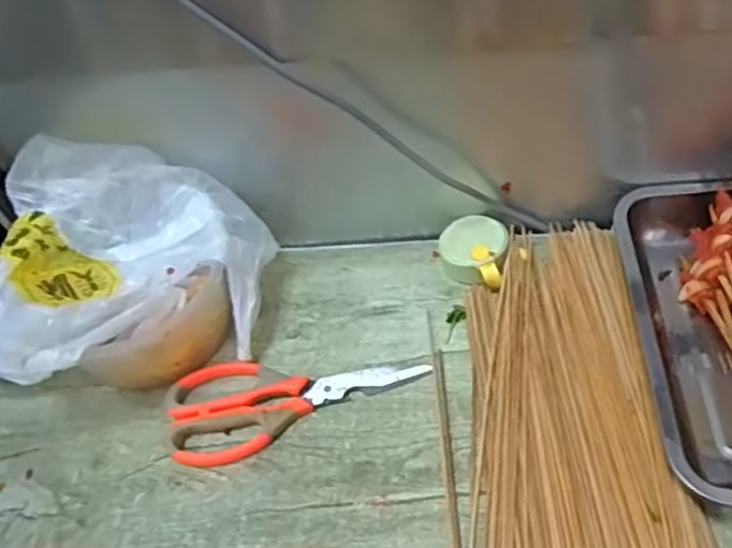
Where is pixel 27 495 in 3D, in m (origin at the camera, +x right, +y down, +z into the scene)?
(-0.245, 0.168, 0.555)

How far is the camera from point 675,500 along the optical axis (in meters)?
0.427

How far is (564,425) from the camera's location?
492mm

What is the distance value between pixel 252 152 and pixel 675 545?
0.487 metres

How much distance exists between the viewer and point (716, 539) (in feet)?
1.382

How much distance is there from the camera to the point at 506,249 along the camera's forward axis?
0.592 meters

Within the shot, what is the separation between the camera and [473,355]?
1.815 feet

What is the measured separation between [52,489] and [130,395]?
0.088 metres

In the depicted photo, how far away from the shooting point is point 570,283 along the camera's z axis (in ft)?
1.886

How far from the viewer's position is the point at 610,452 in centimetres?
47.0

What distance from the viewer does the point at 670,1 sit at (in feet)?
2.197

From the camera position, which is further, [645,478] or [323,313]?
[323,313]

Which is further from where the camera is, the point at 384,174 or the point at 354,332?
the point at 384,174

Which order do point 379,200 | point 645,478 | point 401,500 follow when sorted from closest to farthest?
point 645,478 < point 401,500 < point 379,200

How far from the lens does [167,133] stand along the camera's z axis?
0.633 m

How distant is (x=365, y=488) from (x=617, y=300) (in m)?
0.257

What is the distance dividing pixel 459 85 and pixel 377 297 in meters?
0.199

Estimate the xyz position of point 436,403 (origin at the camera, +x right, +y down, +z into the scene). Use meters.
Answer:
(0.059, 0.104, 0.538)

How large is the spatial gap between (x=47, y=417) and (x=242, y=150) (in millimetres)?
276

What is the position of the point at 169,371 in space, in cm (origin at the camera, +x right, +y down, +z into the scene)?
(-15.0, 8.0, 57.7)

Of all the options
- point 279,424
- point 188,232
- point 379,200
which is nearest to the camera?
point 279,424

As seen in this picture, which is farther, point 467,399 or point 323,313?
point 323,313

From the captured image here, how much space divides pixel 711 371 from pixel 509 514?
0.202 m
